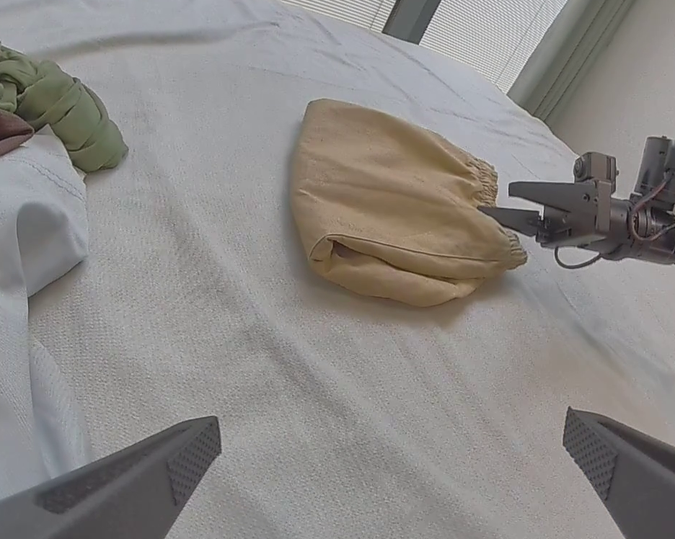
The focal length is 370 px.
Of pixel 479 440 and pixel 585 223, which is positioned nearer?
pixel 479 440

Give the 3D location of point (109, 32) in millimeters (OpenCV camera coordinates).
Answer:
(-319, -308, 408)

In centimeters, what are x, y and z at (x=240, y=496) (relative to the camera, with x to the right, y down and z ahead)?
(-4.9, 11.1, 16.8)

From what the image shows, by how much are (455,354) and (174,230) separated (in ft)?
0.75

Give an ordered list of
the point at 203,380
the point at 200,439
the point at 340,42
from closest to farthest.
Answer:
the point at 200,439
the point at 203,380
the point at 340,42

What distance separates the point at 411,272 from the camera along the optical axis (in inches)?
11.34

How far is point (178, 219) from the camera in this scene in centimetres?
26.9

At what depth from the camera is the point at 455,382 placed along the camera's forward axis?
0.860ft

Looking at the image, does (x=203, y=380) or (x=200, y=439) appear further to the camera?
(x=203, y=380)

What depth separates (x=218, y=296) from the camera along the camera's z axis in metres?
0.24

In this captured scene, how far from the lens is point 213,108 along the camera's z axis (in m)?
0.39

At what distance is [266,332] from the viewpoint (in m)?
0.24

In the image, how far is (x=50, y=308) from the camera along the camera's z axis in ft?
0.62

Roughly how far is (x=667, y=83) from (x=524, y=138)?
51.71 inches

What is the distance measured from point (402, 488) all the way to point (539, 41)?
2.00 meters

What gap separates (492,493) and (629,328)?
34.8 centimetres

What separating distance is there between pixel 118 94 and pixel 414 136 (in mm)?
327

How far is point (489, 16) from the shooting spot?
1.30 metres

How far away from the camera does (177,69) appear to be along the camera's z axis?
16.18 inches

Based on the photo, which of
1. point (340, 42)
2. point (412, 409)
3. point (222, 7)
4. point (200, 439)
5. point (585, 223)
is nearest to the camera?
point (200, 439)

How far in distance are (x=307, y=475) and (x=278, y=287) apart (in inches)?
4.97

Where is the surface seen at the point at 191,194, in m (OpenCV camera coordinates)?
(-0.118, -0.058, 0.289)

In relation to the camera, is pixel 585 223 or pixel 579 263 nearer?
pixel 585 223
